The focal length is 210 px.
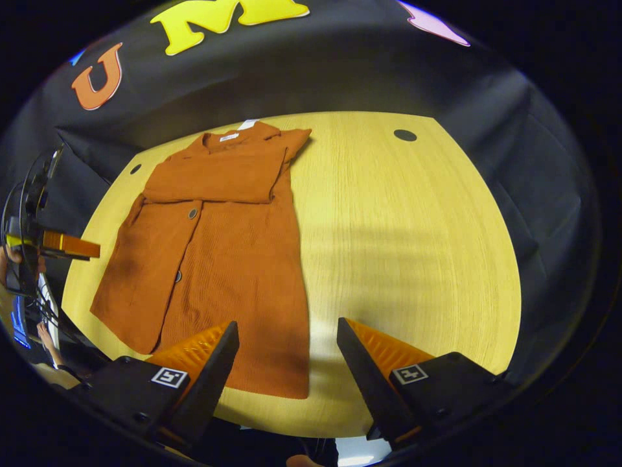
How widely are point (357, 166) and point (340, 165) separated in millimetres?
31

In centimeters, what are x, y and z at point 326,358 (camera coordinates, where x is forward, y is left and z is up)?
(19.7, -2.3, -15.9)

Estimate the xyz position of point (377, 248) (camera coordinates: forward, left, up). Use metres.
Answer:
(0.268, -0.089, -0.021)

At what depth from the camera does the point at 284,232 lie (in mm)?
286

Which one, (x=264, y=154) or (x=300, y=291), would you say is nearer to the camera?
(x=300, y=291)

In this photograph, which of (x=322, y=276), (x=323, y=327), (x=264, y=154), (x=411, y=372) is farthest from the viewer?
(x=264, y=154)

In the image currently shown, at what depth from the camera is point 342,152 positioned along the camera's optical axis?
1.277 feet

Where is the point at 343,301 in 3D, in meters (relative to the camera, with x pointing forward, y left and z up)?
(0.234, -0.041, -0.091)

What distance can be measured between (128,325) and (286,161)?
0.438m

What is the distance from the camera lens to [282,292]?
238 millimetres

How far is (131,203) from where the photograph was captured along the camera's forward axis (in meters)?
0.407

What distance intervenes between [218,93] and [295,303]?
22.95 inches

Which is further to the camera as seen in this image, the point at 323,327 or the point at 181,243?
the point at 181,243

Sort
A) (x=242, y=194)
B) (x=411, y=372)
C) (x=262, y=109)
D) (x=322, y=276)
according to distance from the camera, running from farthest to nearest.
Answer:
(x=262, y=109)
(x=242, y=194)
(x=322, y=276)
(x=411, y=372)

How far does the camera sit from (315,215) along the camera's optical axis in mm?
309

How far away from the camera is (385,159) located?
0.366 m

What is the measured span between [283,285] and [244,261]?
0.066m

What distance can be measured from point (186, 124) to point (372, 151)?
576 mm

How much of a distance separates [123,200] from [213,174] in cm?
37.5

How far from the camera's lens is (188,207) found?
33.4cm

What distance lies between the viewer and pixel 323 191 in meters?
0.335

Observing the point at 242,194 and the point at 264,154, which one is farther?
the point at 264,154

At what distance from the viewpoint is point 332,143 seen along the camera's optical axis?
0.412m
